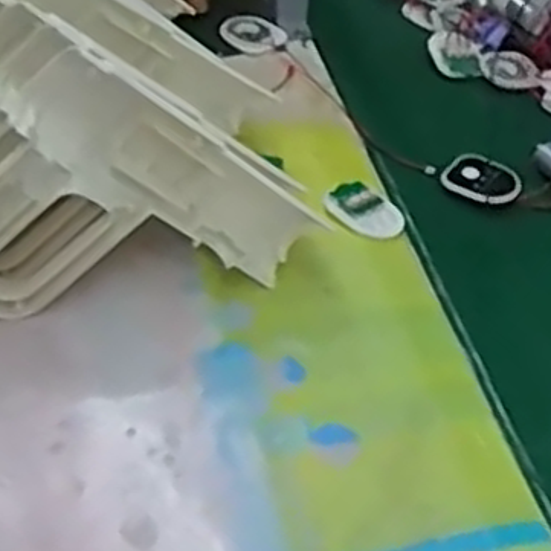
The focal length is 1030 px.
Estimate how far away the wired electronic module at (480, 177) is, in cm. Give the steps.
Edges: (445, 166), (519, 196)
True span ≈ 6.3 cm
Span in pixels = √((519 - 445)² + (196 - 166)²) = 80 px
Distance from the camera = focal length · true span / span in pixels = 1030 · 6.3 / 80 = 81.1 cm
